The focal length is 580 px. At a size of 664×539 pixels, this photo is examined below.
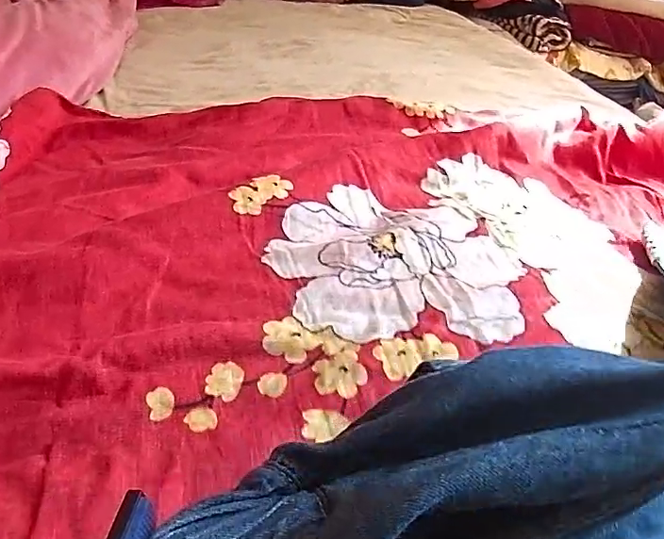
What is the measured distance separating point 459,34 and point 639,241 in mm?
994

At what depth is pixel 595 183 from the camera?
1.778 ft

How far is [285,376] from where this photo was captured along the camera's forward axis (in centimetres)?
27.5

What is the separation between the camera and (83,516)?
199 millimetres

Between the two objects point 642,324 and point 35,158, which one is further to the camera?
point 35,158

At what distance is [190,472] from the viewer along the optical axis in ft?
0.740

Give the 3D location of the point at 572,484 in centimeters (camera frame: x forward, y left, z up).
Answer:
(10.3, -4.9, -4.0)

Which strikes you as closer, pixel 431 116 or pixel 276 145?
pixel 276 145

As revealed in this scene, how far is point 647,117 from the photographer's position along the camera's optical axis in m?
1.511

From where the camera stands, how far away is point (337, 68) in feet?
2.867

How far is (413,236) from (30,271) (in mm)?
238

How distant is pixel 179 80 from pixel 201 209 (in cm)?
51.4

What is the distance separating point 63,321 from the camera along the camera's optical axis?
0.940 feet

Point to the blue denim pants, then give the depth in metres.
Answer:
(532, 466), 0.103 metres

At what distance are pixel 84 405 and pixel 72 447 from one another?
0.96 inches

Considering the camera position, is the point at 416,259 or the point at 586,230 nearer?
the point at 416,259

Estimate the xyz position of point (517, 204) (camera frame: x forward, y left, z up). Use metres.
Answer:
(0.462, -0.153, 0.057)

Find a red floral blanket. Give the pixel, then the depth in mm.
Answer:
(79,334), 282 mm

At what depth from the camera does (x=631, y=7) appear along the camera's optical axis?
1.592 metres
